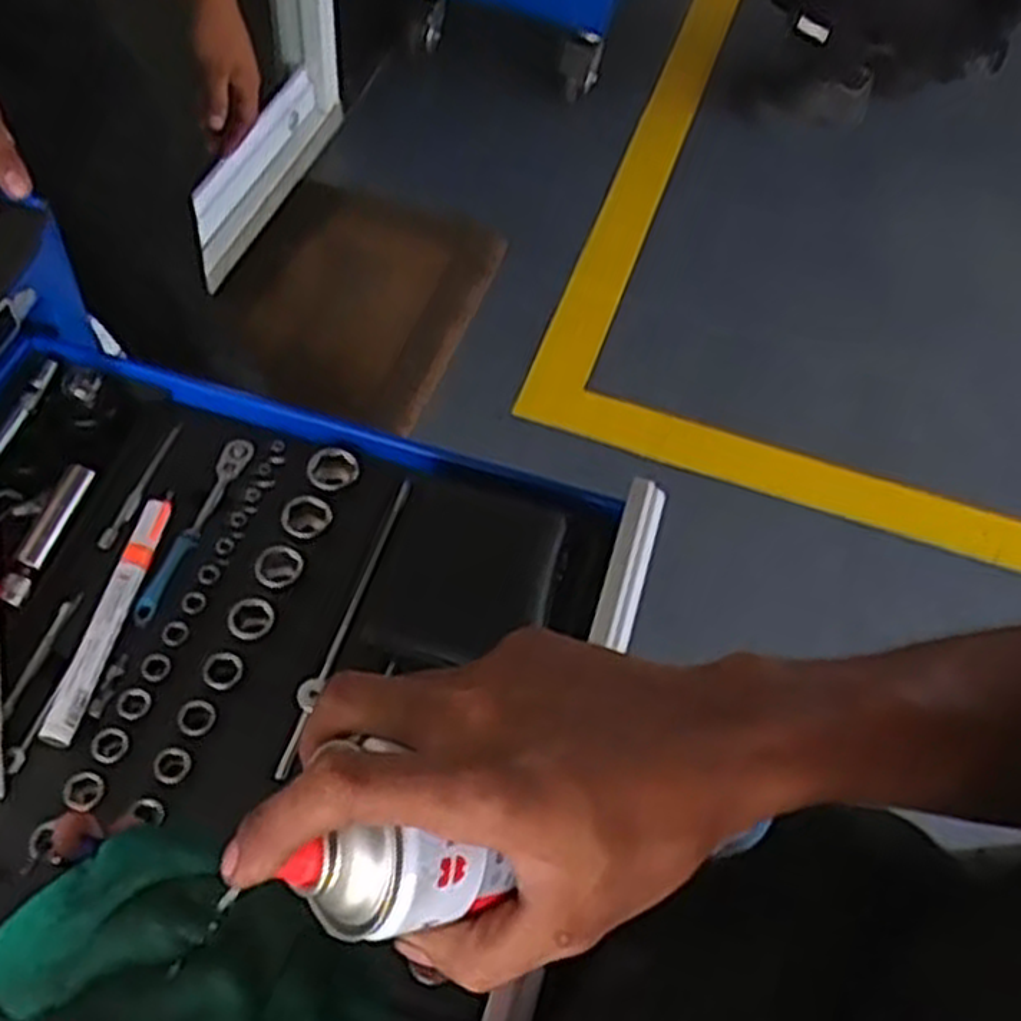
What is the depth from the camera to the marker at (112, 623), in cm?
54.8
